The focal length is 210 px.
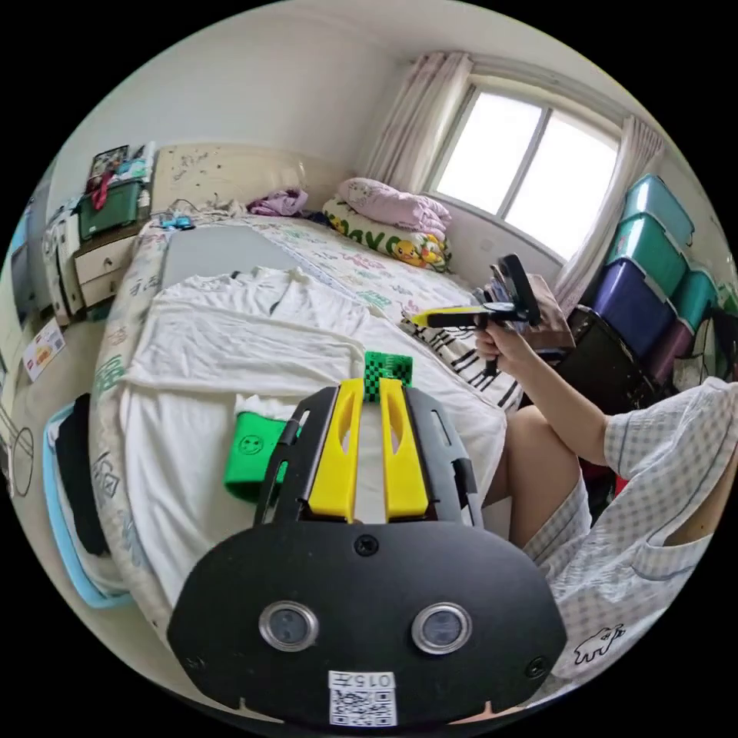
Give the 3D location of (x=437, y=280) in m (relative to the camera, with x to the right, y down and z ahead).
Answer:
(0.530, -0.783, 1.631)

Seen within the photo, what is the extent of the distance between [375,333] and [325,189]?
122.11 inches

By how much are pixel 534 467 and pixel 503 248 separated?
7.475 ft

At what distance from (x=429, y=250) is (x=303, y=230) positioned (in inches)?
45.31

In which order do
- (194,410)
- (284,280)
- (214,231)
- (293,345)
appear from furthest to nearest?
(214,231) > (284,280) > (293,345) > (194,410)

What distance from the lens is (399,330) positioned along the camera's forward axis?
0.701 metres

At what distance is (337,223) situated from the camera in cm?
192.0

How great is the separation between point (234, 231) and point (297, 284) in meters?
1.078

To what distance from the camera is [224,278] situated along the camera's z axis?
2.100 ft

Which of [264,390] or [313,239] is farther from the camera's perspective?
[313,239]

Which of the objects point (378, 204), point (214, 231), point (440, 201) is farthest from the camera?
point (440, 201)

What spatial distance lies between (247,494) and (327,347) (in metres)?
0.357

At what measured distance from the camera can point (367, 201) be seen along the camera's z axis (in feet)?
5.515

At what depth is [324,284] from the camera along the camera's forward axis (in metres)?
0.768

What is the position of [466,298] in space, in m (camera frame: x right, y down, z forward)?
(0.729, -0.597, 1.528)

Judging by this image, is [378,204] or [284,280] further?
[378,204]

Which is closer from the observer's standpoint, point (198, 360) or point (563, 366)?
point (198, 360)

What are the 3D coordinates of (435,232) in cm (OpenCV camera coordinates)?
(58.6, -133.2, 170.5)

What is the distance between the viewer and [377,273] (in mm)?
1173

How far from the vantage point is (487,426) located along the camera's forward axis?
1.658ft

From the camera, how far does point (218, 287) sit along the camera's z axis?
587 mm

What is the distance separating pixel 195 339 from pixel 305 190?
9.944ft

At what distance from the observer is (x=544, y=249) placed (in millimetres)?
1515
